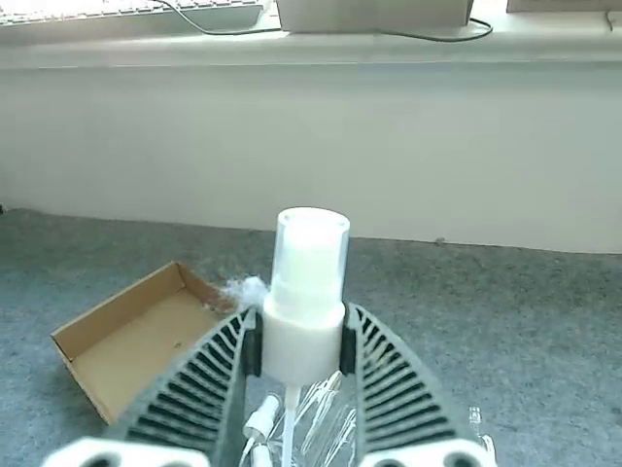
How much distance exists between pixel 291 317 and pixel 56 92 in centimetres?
60.6

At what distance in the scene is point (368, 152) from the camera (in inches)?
20.39

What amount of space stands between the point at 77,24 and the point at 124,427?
0.53 meters

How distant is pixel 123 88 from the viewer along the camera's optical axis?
544mm

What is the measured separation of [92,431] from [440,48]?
47.3 centimetres

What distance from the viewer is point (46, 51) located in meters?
0.50

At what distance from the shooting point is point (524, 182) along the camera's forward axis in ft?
1.62

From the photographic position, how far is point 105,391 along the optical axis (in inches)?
17.22

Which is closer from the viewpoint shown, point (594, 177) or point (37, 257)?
point (594, 177)

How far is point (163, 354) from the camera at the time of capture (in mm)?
467

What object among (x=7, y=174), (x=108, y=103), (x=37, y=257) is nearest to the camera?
(x=108, y=103)

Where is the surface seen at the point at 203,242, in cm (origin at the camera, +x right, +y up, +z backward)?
(-16.8, -1.2, -62.1)

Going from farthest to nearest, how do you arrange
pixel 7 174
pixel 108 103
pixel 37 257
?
pixel 7 174 > pixel 37 257 > pixel 108 103

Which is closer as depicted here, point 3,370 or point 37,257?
point 3,370

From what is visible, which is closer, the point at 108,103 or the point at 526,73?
the point at 526,73

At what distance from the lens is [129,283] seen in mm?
567

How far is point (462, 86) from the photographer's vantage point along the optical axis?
1.462ft

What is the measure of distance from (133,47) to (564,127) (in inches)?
17.94

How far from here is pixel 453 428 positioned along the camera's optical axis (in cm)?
8.1

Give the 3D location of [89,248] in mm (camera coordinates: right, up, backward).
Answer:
(-337, -21, -638)

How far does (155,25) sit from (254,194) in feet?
0.75

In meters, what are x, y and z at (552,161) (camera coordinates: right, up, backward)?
(0.248, 0.077, -0.473)

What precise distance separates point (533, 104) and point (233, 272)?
15.41 inches
